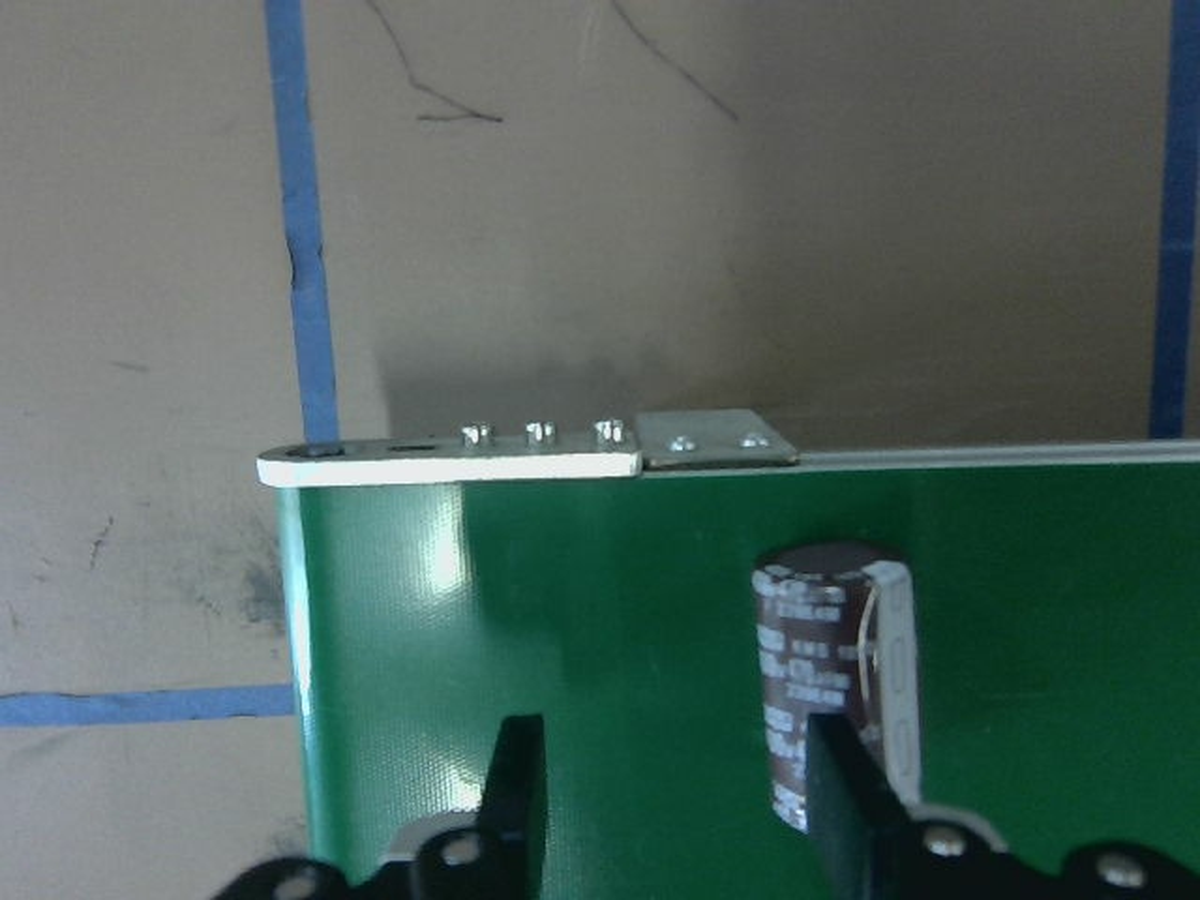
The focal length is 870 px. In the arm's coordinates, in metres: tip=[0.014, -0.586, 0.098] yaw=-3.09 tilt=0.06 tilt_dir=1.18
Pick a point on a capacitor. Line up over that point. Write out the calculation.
Capacitor: pixel (835, 600)
Where the gripper would land: (665, 694)
Gap right in the image ≈ 0.033 m
Gap up in the image ≈ 0.025 m
Image right, in the arm's axes = (cos(yaw), sin(yaw)) = (cos(-3.09), sin(-3.09)) = (-0.999, -0.052)
Image up, in the arm's axes = (-sin(yaw), cos(yaw)) = (0.052, -0.999)
Move = gap right × image right + gap up × image up = 0.033 × (-0.999, -0.052) + 0.025 × (0.052, -0.999) = (-0.032, -0.027) m
New position = tip + move = (0.014, -0.586) + (-0.032, -0.027) = (-0.018, -0.613) m
Length of the move = √((-0.032)² + (-0.027)²) = 0.042 m
Already lined up (within 0.02 m)? 0.042 ≥ 0.02, so no
